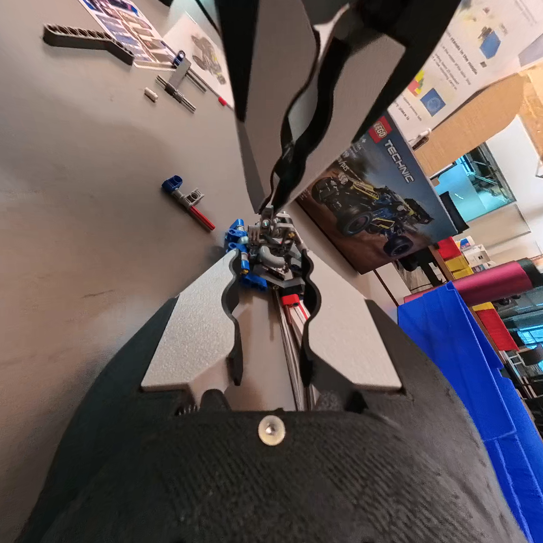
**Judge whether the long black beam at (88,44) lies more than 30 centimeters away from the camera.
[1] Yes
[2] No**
[2] No

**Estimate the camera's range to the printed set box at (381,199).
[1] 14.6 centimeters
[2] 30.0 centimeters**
[2] 30.0 centimeters

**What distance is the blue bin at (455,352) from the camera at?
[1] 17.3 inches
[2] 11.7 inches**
[2] 11.7 inches

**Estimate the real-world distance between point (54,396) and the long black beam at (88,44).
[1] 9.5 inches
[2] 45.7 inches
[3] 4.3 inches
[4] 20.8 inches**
[1] 9.5 inches

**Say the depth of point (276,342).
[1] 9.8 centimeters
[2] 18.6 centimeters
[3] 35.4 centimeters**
[2] 18.6 centimeters

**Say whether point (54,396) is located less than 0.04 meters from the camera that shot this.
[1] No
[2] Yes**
[1] No

